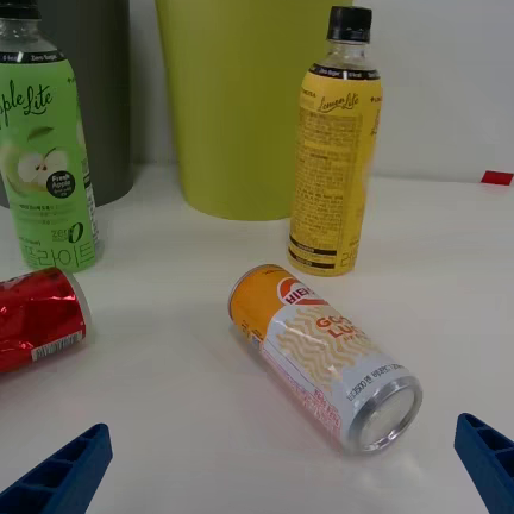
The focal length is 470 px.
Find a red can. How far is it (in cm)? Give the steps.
Pixel: (36, 320)
Edges: (27, 274), (46, 356)
Apparent size = √((46 − 27)² + (356 − 274)²) = 84 px
Actual size ≈ 5.3 cm
Distance from the camera = focal length × actual size ÷ apparent size = 470 × 5.3 ÷ 84 = 29.7 cm
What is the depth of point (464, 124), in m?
0.629
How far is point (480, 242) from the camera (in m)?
0.505
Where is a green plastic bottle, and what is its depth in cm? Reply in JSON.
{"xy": [45, 160], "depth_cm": 33.8}
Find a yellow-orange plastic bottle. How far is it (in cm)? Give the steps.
Pixel: (336, 148)
Edges: (323, 276), (350, 6)
Apparent size = √((350 − 323)² + (276 − 6)²) = 271 px
Actual size ≈ 20.6 cm
Distance from the camera = focal length × actual size ÷ apparent size = 470 × 20.6 ÷ 271 = 35.7 cm
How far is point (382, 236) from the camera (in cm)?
50.0
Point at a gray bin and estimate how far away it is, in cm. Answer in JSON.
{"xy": [83, 70], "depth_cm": 43.6}
